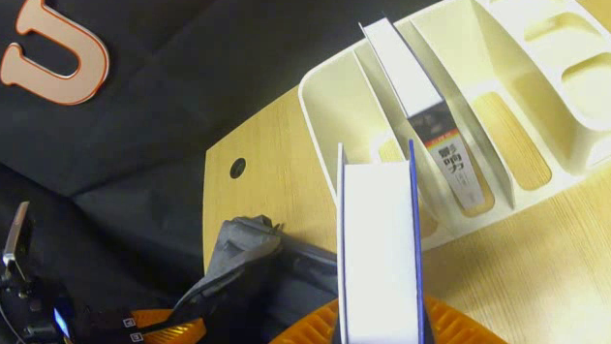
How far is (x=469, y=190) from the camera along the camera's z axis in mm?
298

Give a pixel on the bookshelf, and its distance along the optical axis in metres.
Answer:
(602, 117), 0.168 metres

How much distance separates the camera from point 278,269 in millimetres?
442

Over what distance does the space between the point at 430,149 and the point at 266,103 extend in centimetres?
56.8

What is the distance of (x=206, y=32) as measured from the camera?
0.512m

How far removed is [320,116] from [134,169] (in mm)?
716

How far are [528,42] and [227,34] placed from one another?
0.499m

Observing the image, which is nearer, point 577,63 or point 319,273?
point 577,63

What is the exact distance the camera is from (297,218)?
1.732 feet

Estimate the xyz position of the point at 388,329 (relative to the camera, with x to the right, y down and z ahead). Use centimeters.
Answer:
(3.0, 7.1, 10.5)

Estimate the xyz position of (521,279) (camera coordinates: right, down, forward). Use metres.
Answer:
(0.226, 0.135, 0.258)

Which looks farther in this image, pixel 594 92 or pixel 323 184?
pixel 323 184

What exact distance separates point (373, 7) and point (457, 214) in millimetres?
457

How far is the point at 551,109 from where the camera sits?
231mm

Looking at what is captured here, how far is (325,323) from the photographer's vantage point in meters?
0.118

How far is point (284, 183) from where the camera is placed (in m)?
0.590

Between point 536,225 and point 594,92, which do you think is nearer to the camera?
point 594,92

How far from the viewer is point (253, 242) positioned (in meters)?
0.506

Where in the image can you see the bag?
(238,243)
